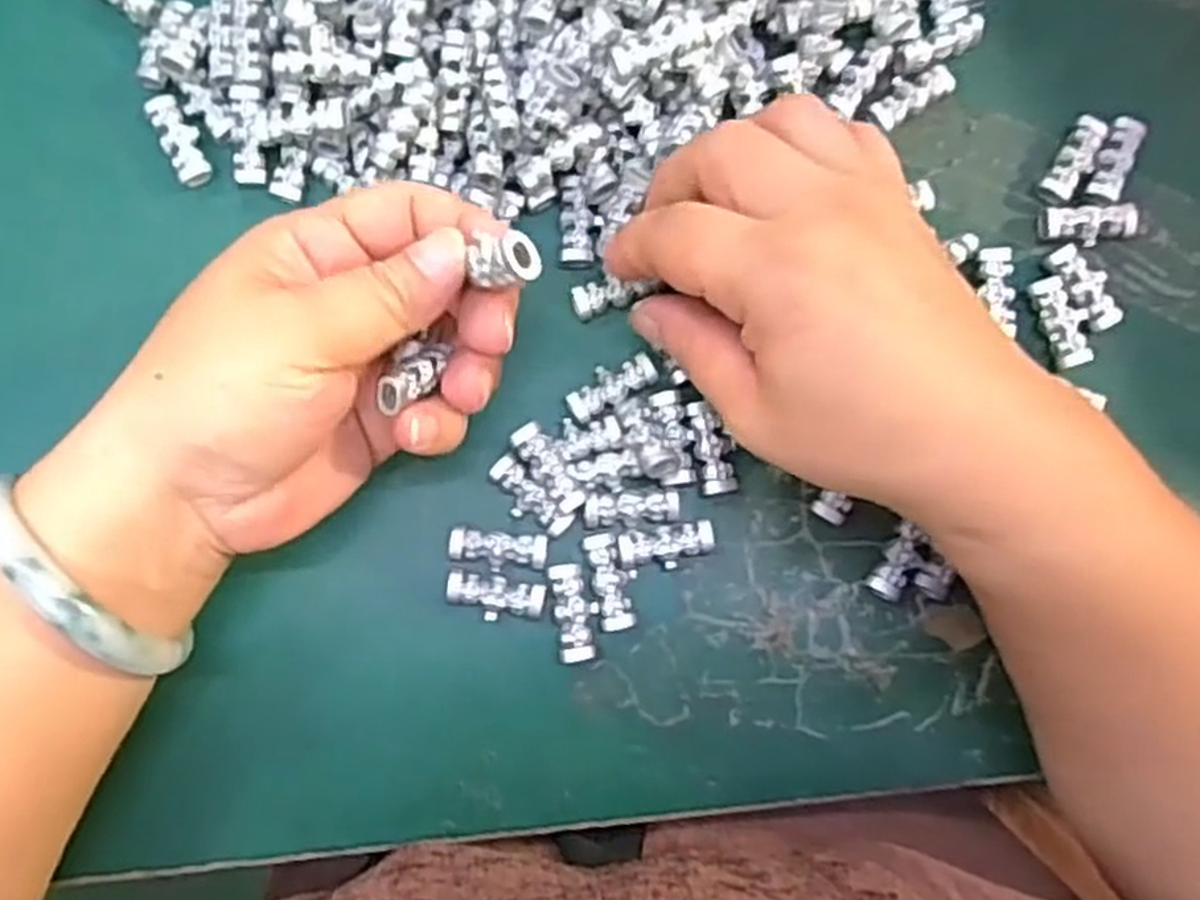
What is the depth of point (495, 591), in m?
0.287
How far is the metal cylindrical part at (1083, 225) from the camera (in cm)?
31.2
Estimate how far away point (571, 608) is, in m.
0.286
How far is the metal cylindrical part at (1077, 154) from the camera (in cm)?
31.5
